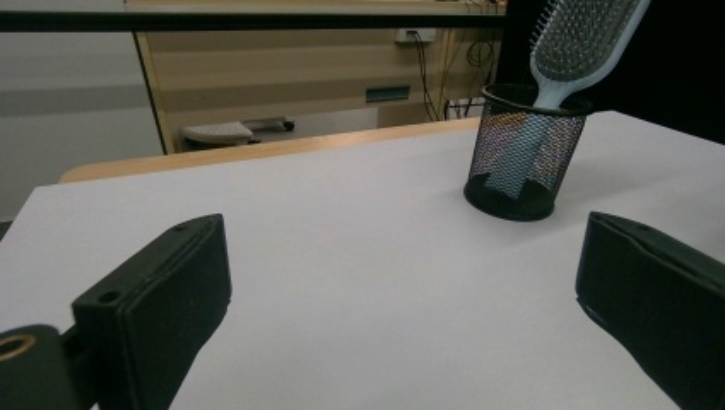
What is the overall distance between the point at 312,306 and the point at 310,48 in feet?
4.385

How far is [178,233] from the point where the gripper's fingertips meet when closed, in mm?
60

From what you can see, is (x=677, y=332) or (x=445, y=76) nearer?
(x=677, y=332)

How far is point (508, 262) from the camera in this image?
273mm

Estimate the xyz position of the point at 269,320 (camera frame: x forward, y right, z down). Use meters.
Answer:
(0.218, -0.055, 0.068)

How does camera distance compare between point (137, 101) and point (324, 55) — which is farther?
point (324, 55)

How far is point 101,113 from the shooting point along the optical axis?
3.833 feet

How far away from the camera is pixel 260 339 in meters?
0.206

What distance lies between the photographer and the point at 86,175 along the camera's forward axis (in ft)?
1.354

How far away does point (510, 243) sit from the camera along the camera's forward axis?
293mm

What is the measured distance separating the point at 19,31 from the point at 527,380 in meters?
1.124

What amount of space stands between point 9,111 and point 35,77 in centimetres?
12.6

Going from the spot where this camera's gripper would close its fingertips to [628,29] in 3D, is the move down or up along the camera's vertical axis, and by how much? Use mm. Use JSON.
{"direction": "up", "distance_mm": 150}

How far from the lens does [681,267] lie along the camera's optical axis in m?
0.068

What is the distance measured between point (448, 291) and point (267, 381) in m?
0.124

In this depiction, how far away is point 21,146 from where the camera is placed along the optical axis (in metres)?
1.113

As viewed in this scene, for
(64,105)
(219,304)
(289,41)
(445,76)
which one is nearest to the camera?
(219,304)

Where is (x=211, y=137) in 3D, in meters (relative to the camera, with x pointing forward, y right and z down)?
(1.825, -0.750, -0.334)

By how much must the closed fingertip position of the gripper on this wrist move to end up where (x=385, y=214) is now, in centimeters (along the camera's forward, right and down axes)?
(21.0, 1.0, 0.1)

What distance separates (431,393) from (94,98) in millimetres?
1361

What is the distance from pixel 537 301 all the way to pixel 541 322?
0.059 ft

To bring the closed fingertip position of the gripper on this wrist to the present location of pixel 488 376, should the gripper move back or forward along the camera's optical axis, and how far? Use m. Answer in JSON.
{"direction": "forward", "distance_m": 0.077}

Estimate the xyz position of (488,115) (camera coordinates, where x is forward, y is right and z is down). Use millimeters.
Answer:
(308, 104, -75)

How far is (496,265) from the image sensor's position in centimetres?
26.9

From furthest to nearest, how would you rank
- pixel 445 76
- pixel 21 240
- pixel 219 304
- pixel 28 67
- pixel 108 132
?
pixel 445 76, pixel 108 132, pixel 28 67, pixel 21 240, pixel 219 304

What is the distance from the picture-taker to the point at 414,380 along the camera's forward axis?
0.188 meters

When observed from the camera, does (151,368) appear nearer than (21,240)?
Yes
